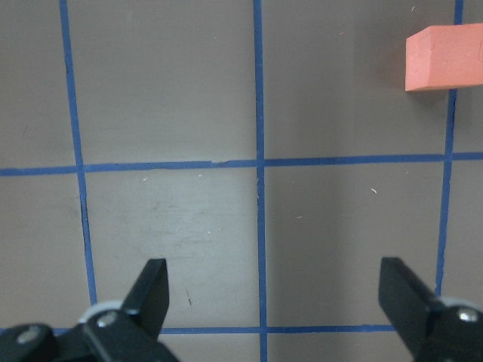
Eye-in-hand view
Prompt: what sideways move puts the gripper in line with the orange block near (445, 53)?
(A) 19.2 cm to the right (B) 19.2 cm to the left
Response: A

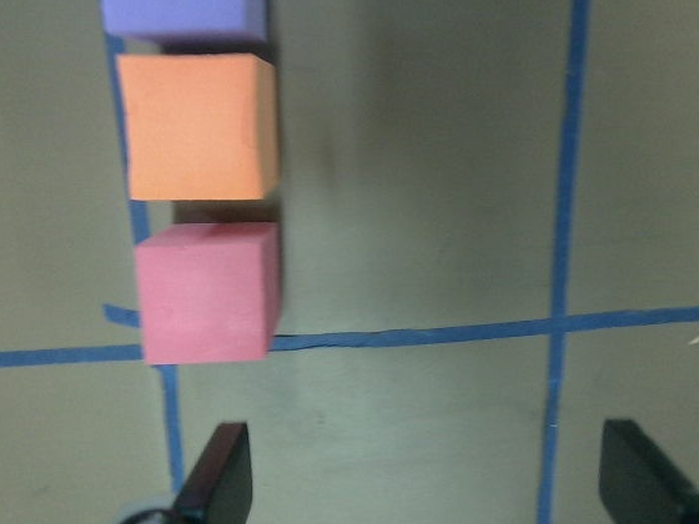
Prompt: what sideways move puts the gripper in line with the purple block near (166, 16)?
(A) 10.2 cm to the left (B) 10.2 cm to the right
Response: A

